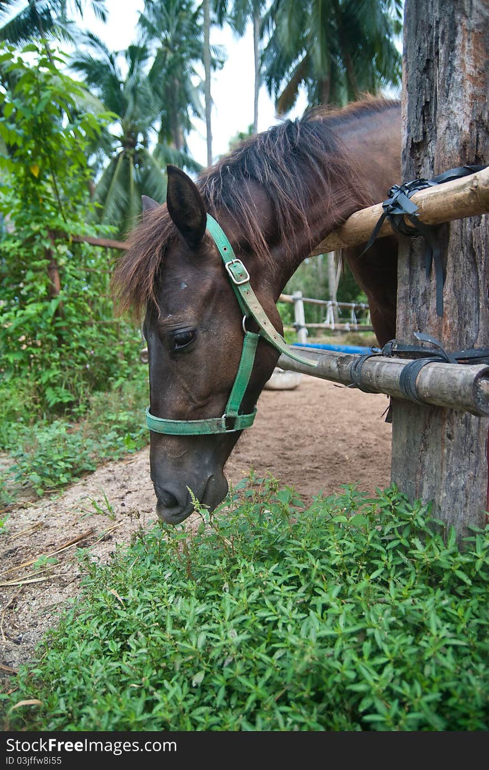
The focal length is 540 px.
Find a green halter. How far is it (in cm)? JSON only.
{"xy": [247, 353], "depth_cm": 99.6}
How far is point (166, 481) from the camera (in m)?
0.981
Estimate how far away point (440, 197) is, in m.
0.813
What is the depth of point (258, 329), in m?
1.001
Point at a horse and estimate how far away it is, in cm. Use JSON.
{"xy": [264, 257], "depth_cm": 101.7}
